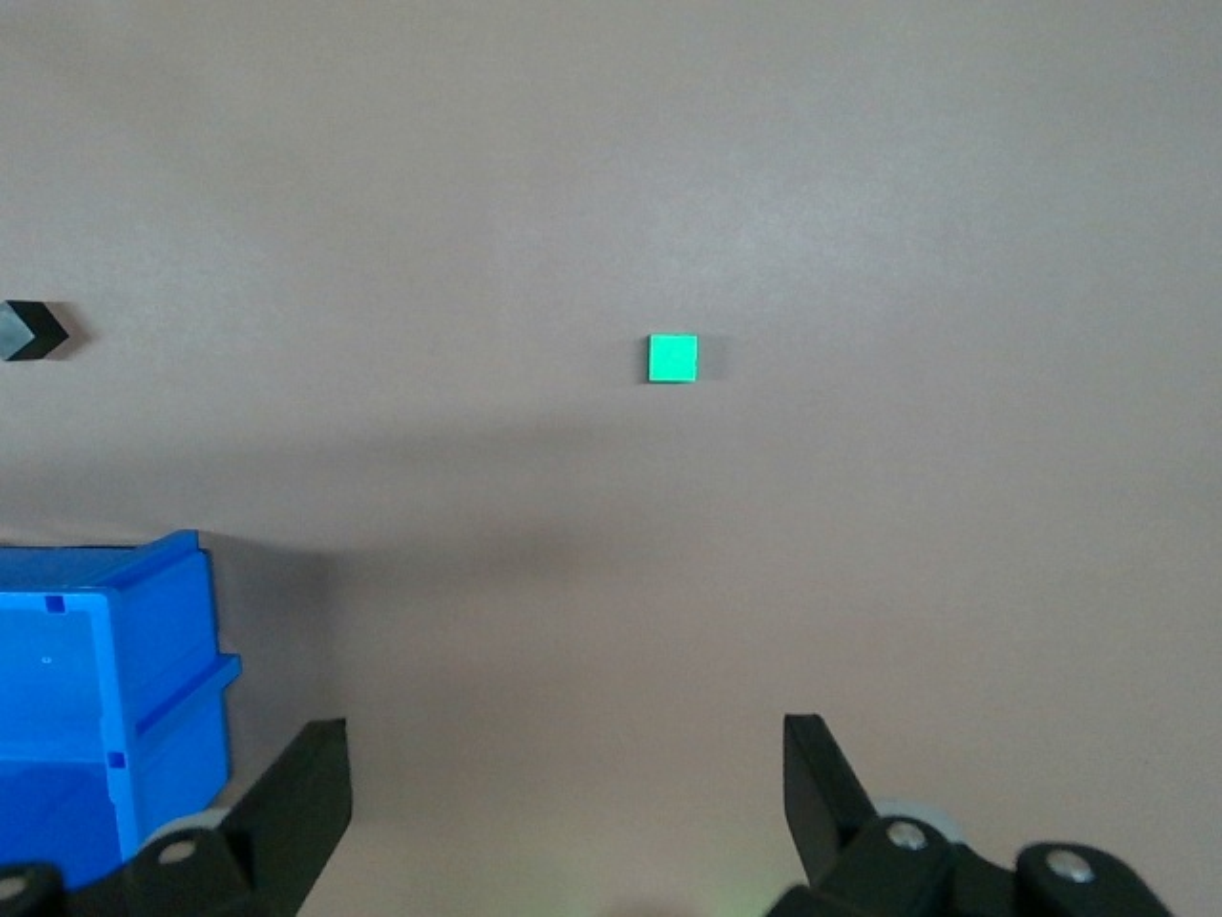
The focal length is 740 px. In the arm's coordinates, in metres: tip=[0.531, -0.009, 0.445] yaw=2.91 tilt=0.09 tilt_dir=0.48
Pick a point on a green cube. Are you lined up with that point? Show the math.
Green cube: pixel (673, 352)
Spot straight below the gripper: (633, 439)
Offset right in the picture ≈ 0.031 m
Offset up in the picture ≈ 0.071 m
Picture right, in the arm's axes = (cos(yaw), sin(yaw)) = (cos(2.91), sin(2.91)) = (-0.973, 0.230)
Picture up, in the arm's axes = (-sin(yaw), cos(yaw)) = (-0.230, -0.973)
Move = offset right × picture right + offset up × picture up = 0.031 × (-0.973, 0.230) + 0.071 × (-0.230, -0.973) = (-0.046, -0.062) m
New position = tip + move = (0.531, -0.009) + (-0.046, -0.062) = (0.485, -0.071) m
Distance to move = √((-0.046)² + (-0.062)²) = 0.077 m
Lined up (within 0.02 m)? 0.077 ≥ 0.02, so no
